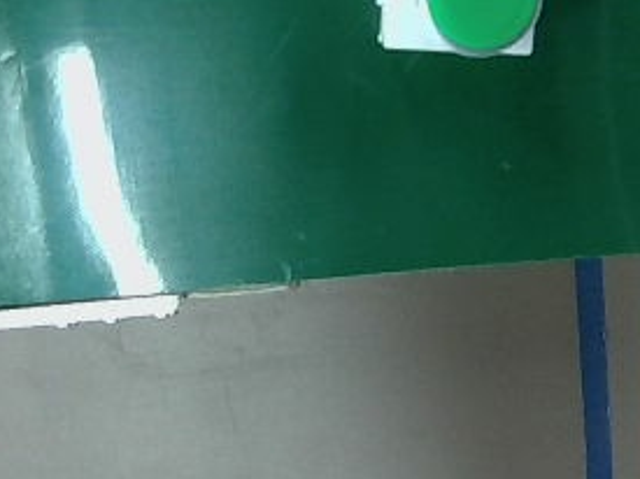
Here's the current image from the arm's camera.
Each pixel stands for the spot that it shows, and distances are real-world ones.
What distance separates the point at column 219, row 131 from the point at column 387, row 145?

46 mm

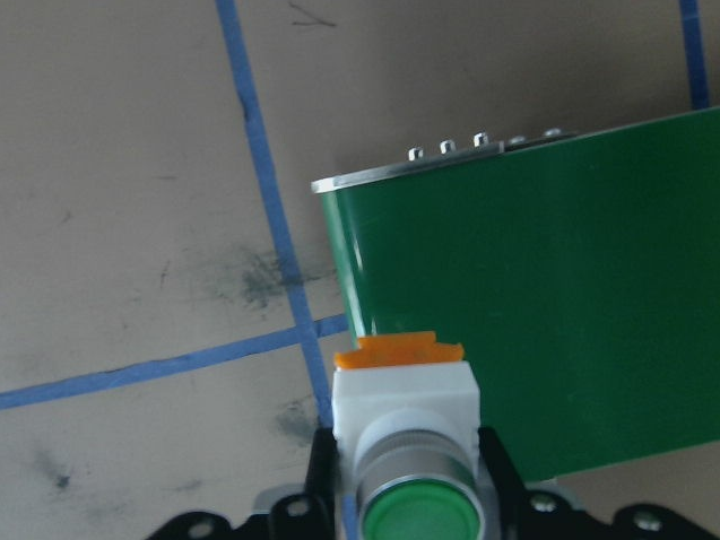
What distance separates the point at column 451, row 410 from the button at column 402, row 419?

13 mm

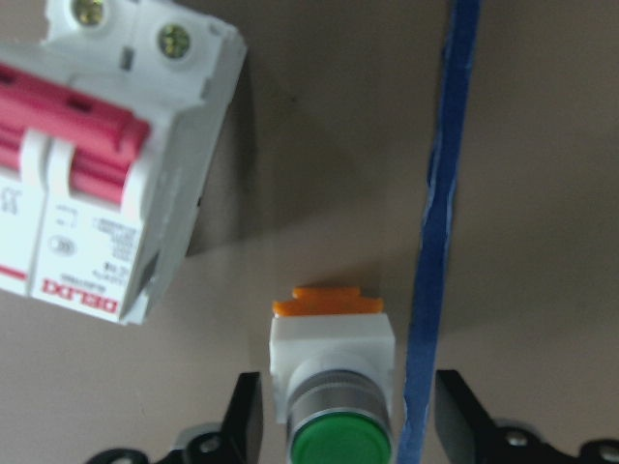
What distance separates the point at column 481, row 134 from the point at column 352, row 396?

90 mm

